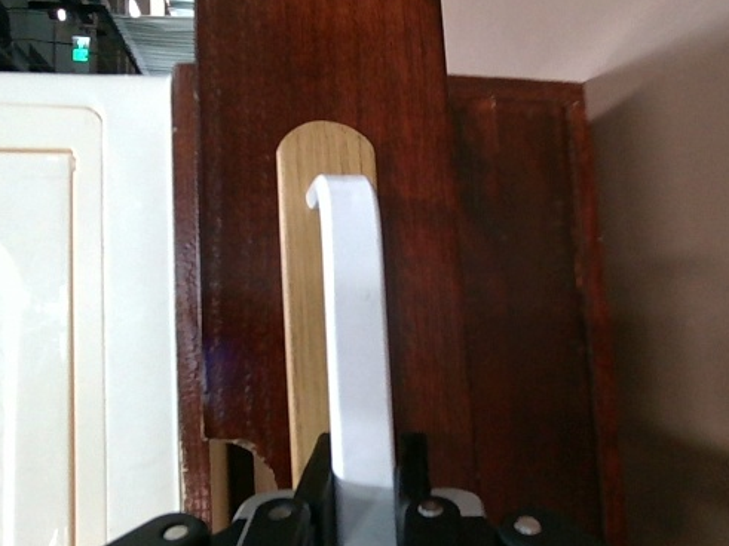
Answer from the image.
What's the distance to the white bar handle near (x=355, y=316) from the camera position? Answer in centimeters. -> around 14.1 cm
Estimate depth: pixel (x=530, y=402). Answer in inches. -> around 10.8 in
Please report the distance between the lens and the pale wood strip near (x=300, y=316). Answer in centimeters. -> around 16.6 cm
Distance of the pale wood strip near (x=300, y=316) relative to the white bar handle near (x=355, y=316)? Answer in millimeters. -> around 29 mm
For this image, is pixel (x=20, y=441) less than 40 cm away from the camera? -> yes
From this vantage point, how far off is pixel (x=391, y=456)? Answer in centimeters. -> around 14.1 cm
